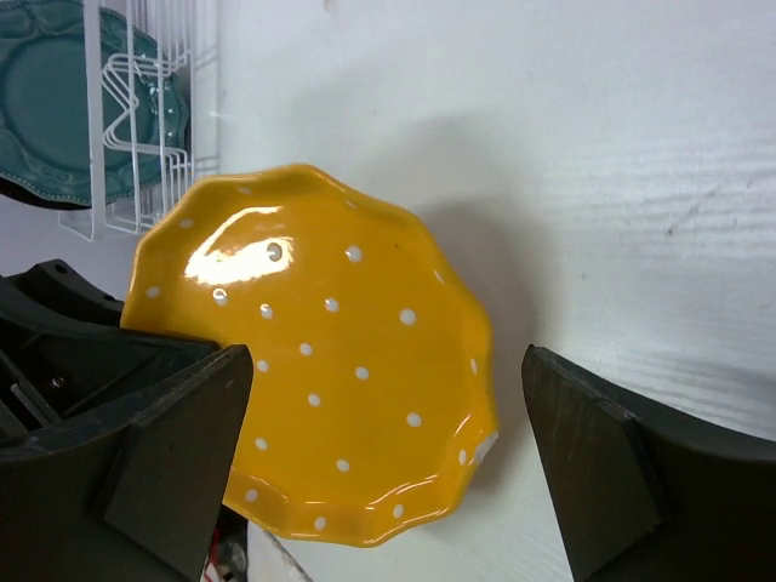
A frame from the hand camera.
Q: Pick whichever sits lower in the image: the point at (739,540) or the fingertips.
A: the point at (739,540)
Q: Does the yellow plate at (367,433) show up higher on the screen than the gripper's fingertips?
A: no
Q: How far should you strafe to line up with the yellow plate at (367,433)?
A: 0.008 m to the left
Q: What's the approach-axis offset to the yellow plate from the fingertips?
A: 0.020 m
